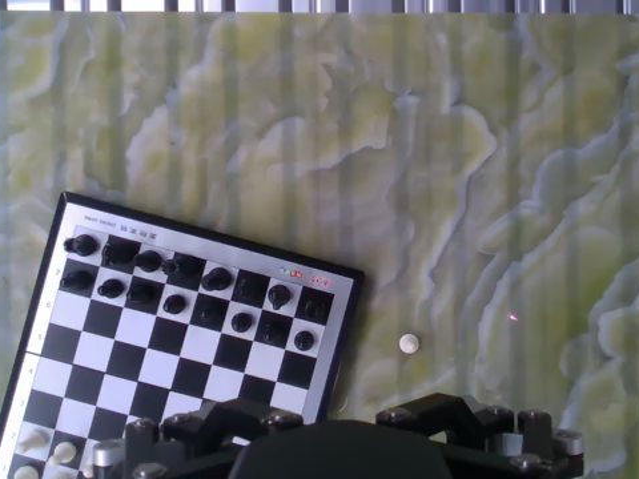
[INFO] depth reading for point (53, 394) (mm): 412
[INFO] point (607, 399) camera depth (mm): 415
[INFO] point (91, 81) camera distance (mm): 427
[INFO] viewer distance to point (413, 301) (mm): 419
